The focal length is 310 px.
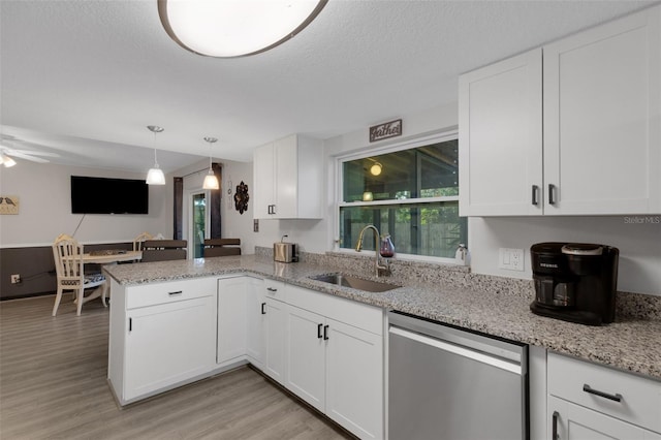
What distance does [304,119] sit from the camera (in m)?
2.51

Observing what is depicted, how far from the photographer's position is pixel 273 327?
2.41m

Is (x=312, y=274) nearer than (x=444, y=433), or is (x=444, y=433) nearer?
(x=444, y=433)

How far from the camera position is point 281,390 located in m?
2.38

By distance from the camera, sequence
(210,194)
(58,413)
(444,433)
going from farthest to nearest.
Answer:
(210,194) > (58,413) > (444,433)

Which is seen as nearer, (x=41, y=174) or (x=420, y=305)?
(x=420, y=305)

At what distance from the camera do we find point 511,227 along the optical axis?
181 centimetres

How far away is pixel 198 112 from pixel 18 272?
17.2ft

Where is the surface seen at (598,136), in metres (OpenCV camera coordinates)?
(1.10, -0.34, 1.28)

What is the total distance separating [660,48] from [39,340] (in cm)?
521

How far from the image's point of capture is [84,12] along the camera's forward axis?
1.24 meters

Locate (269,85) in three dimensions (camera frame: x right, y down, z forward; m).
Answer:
(-0.37, -0.81, 1.88)

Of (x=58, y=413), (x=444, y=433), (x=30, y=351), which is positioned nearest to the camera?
(x=444, y=433)

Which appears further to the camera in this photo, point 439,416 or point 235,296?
point 235,296

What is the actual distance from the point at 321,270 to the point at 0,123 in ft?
9.50

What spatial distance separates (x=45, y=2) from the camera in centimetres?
118

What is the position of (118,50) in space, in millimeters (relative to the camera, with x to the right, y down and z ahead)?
(-1021, -818, 1498)

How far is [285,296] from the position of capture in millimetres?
2301

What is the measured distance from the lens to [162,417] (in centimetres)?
205

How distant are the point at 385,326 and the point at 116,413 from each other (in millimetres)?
1924

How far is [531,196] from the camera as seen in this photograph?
145cm

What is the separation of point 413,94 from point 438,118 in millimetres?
315

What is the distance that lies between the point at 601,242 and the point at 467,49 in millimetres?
1127
